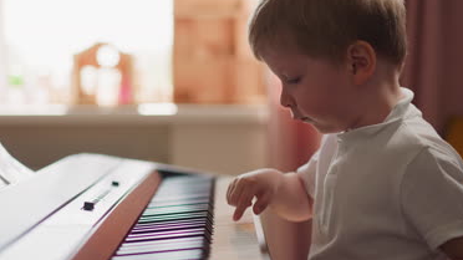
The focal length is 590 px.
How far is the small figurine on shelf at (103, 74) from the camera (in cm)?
236.3
